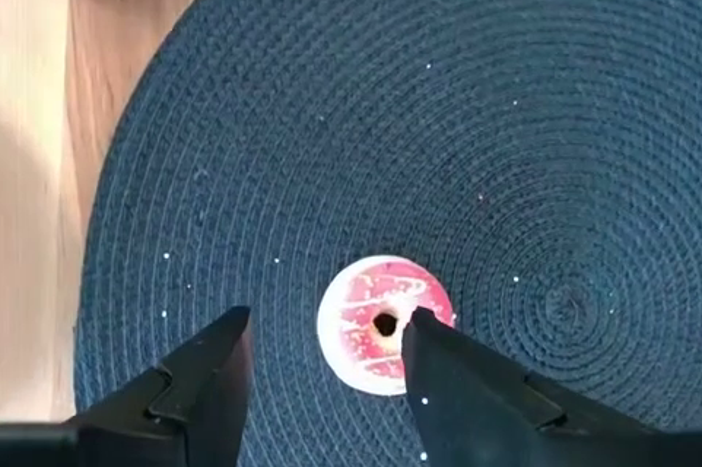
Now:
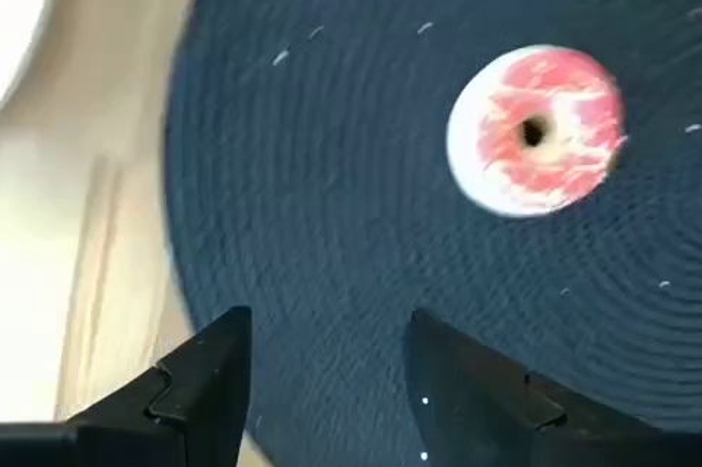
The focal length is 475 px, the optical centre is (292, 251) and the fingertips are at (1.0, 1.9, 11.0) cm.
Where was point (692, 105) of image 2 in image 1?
[507, 263]
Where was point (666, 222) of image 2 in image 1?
[527, 357]
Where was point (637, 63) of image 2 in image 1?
[452, 245]
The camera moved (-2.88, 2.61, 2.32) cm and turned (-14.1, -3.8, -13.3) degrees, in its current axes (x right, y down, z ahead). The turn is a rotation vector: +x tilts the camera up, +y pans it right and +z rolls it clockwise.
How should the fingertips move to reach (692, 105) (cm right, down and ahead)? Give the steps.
Same point in image 1: (507, 263)
Lens distortion: small
With the camera's turn undone = (507, 263) rotated by (14.1, 3.8, 13.3) degrees = (554, 200)
Disparity in x = 554 - 692 = -138 px
Pixels from centre = 554 - 292 = 262 px
Depth = (focal length * move right - pixels from centre * move ahead) / disparity = (475 * (-2.88) - 262 * 2.32) / (-138) = (-1368 - 607.84) / (-138) = -1975.84 / (-138) = 14.3 cm
Right of the camera ~ 12.2 cm
Down from the camera ~ -4.5 cm
Offset = (right, down, depth) - fingertips = (12.2, -4.5, 14.3) - (1.0, 1.9, 11.0) = (11.2, -6.4, 3.3) cm
Between the fingers? no
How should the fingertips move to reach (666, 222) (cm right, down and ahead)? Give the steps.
Same point in image 1: (527, 357)
Lens distortion: small
With the camera's turn undone = (527, 357) rotated by (14.1, 3.8, 13.3) degrees = (540, 295)
Disparity in x = 540 - 666 = -126 px
Pixels from centre = 540 - 292 = 248 px
Depth = (focal length * move right - pixels from centre * move ahead) / disparity = (475 * (-2.88) - 248 * 2.32) / (-126) = (-1368 - 575.36) / (-126) = -1943.36 / (-126) = 15.4 cm
Right of the camera ~ 12.3 cm
Down from the camera ~ -0.9 cm
Offset = (right, down, depth) - fingertips = (12.3, -0.9, 15.4) - (1.0, 1.9, 11.0) = (11.3, -2.8, 4.4) cm
Between the fingers? no
